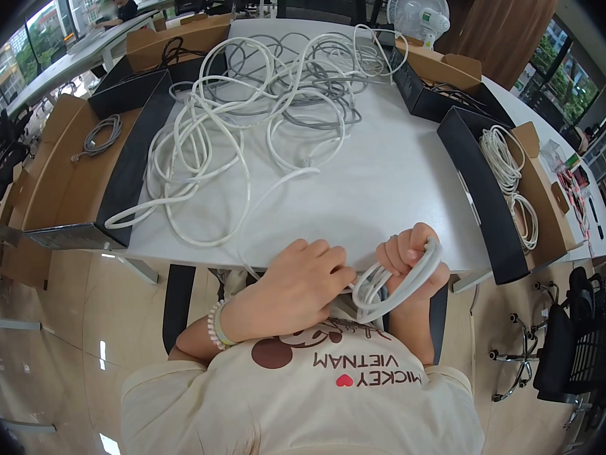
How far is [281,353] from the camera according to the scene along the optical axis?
0.671ft

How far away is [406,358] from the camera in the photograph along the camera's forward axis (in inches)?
8.19

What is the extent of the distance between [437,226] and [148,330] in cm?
115.3

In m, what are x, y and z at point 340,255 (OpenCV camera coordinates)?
(0.041, 0.030, 0.249)

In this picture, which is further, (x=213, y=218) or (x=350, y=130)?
(x=350, y=130)

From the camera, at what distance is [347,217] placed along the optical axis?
307mm

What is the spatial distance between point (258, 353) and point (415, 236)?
0.20m

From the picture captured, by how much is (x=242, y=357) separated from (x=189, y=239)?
0.16m

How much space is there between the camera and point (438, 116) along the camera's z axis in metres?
0.42

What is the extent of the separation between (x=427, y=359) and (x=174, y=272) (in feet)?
1.59

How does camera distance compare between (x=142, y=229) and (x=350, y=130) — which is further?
(x=350, y=130)

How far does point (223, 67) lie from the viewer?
0.38 m

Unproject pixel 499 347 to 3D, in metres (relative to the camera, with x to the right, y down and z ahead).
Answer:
(1.222, 0.733, 0.900)

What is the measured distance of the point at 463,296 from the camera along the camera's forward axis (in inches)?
40.56

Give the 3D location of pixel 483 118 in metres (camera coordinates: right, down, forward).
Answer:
(0.419, -0.253, 0.372)

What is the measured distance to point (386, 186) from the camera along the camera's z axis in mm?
335

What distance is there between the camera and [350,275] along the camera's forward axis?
0.806ft

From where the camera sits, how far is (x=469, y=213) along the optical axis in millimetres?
332

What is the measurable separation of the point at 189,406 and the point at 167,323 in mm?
272

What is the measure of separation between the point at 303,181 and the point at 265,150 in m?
0.09
